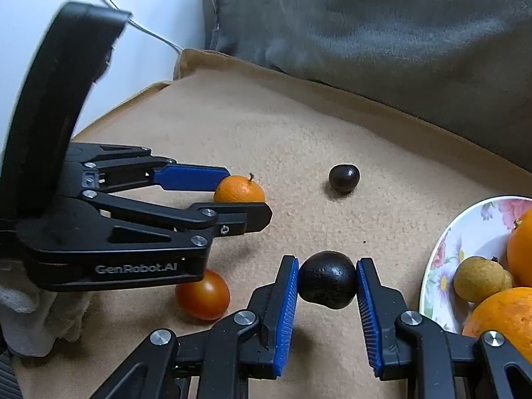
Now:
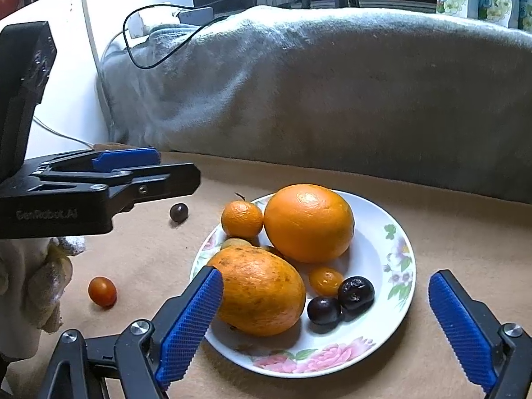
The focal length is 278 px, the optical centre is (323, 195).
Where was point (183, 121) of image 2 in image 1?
[364, 47]
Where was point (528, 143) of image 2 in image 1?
out of view
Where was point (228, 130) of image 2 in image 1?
[442, 84]
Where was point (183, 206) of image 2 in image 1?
[354, 170]
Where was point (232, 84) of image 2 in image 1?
[474, 28]
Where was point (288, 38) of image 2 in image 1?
out of view
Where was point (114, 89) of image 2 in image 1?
out of view
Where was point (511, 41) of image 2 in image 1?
out of view
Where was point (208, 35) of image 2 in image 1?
out of view
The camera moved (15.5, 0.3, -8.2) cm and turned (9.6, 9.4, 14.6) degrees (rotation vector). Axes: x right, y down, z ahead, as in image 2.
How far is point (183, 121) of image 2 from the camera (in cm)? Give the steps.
Match in image 1: (364, 47)
Lens distortion: too large to triangulate
Estimated depth ≈ 32.8 cm
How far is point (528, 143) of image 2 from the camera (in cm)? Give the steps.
Match in image 1: out of view, so can't triangulate
Estimated depth ≈ 21.0 cm
